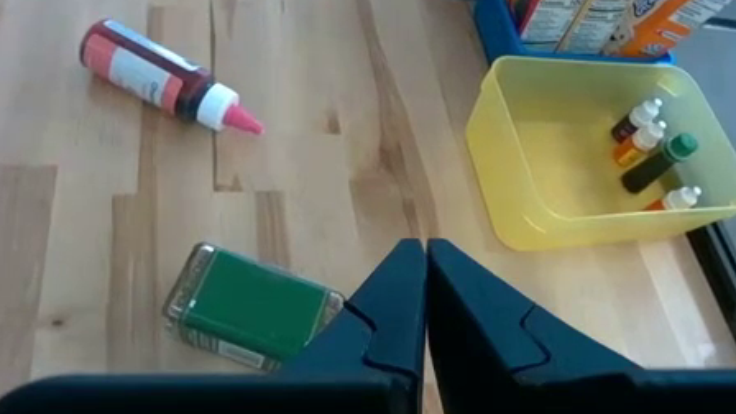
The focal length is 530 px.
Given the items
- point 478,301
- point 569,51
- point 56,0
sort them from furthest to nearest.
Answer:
point 569,51
point 56,0
point 478,301

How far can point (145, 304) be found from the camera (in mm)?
295

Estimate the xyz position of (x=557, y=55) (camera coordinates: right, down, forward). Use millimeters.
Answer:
(149, -120, 411)

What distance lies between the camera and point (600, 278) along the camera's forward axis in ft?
1.240

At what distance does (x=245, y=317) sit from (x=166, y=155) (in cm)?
13.1

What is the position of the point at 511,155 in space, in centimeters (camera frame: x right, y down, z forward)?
(9.2, -3.3, 33.8)

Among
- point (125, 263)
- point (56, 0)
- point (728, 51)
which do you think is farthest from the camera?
point (728, 51)

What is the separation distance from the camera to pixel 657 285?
388 mm

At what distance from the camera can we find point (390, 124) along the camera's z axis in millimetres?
394

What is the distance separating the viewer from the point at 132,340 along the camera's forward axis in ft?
0.936

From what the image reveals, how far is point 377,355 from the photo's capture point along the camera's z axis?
0.205 ft

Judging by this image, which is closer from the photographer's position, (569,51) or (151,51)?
(151,51)

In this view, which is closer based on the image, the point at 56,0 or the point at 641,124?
the point at 56,0

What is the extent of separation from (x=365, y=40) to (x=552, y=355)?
1.302ft

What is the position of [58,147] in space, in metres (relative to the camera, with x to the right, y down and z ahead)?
(-0.185, -0.036, 0.322)

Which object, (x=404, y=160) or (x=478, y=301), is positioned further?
(x=404, y=160)

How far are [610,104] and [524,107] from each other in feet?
0.261

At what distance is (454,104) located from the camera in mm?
419

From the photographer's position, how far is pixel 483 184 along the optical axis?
1.249 ft

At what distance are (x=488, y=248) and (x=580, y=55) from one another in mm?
179

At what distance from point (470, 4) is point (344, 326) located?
0.469m

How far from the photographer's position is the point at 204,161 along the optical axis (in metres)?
0.342

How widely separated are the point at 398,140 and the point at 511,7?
136 mm
